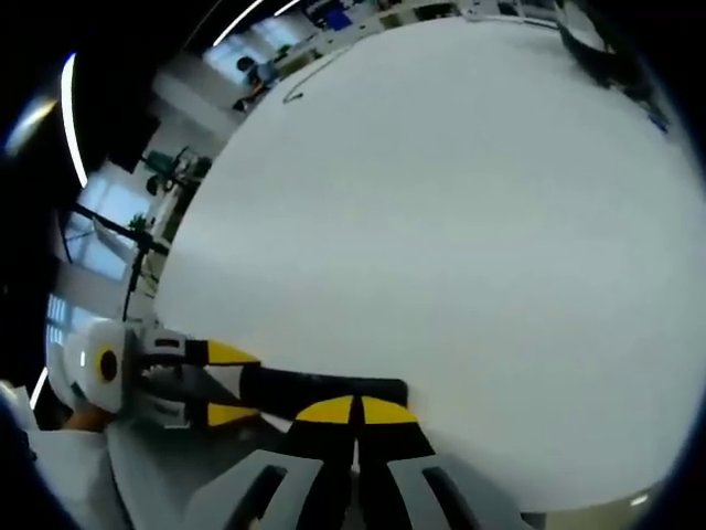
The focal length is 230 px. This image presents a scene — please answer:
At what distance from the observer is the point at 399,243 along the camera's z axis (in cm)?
16.4

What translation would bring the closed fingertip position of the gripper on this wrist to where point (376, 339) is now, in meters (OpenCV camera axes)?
(0.003, -0.019, 0.022)

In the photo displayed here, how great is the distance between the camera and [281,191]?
0.280 m

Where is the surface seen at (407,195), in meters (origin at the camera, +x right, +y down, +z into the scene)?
(0.041, -0.070, 0.173)

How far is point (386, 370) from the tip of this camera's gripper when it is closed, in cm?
1.4

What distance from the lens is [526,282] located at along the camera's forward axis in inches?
4.34

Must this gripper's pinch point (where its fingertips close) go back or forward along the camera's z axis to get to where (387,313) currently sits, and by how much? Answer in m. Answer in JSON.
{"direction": "forward", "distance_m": 0.024}

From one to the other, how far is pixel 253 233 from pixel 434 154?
23.5cm

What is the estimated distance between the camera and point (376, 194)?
0.191 metres

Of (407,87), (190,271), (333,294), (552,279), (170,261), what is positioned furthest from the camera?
(170,261)

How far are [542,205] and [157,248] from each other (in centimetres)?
121.0

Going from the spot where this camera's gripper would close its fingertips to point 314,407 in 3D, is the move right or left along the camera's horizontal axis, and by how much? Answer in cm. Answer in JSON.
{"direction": "left", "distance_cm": 2.8}

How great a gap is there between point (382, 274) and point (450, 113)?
0.189 m

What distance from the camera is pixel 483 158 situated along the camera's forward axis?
5.80 inches

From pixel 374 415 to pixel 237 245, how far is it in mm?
295

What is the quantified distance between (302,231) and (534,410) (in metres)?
0.239

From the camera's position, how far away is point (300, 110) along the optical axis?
0.389m

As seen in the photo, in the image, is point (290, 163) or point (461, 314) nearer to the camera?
point (461, 314)

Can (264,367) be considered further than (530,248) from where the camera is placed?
Yes

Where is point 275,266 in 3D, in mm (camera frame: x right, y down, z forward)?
(-83, -18, 230)

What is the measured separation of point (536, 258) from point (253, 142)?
0.620m

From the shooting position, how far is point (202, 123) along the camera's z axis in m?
2.192

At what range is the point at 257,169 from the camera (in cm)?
36.5

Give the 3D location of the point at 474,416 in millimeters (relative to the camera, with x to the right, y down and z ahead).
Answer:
(66, 74, 102)

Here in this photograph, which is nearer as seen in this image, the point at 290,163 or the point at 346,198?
the point at 346,198

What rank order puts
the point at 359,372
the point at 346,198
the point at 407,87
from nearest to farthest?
the point at 359,372
the point at 346,198
the point at 407,87

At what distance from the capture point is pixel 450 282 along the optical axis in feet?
0.446
